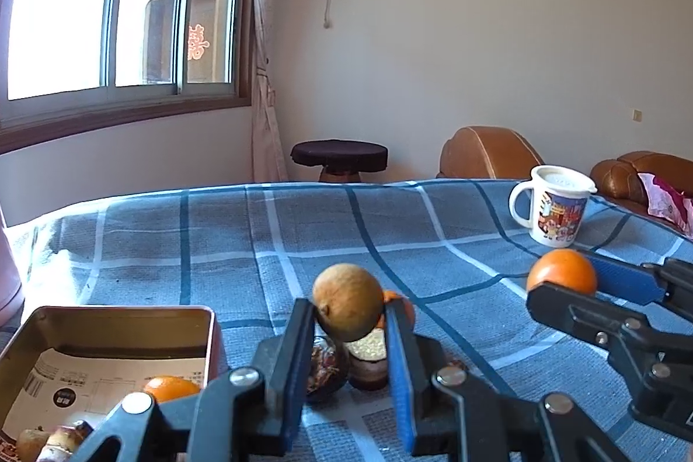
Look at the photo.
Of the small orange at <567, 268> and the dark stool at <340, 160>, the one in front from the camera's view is the small orange.
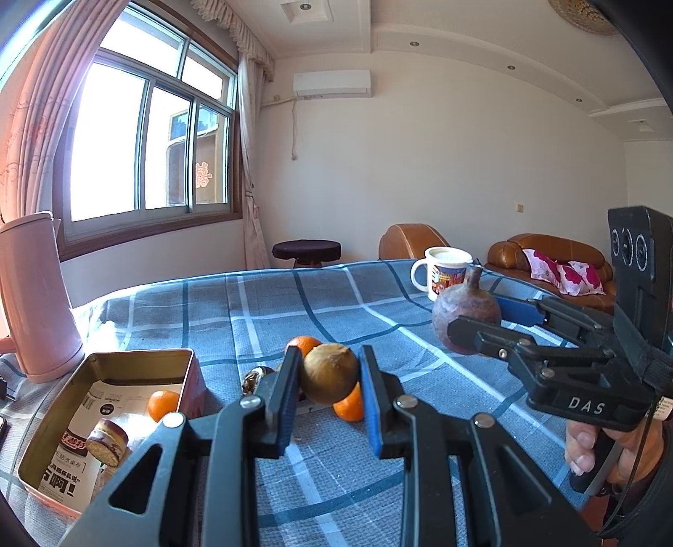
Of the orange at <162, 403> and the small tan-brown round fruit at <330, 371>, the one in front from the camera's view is the small tan-brown round fruit.
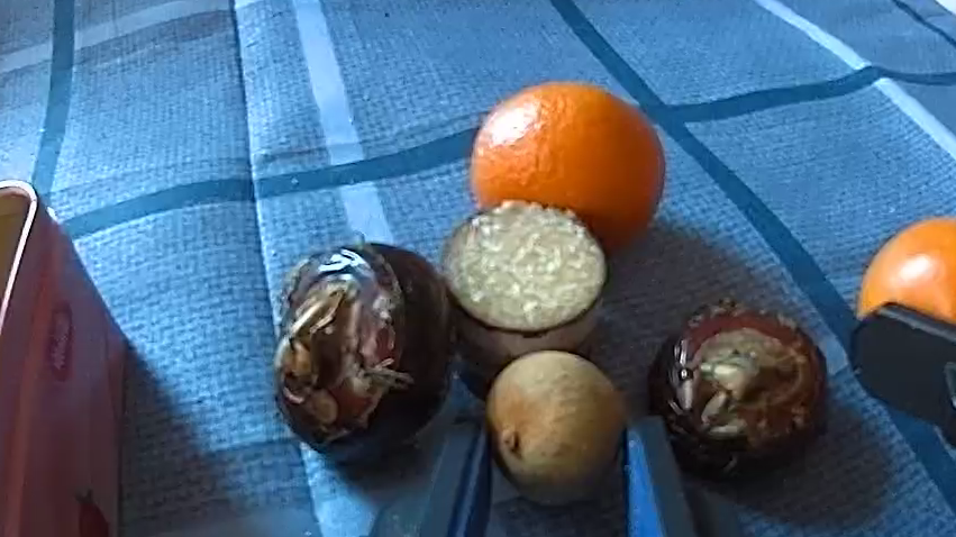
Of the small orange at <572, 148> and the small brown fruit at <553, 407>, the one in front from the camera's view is the small brown fruit.
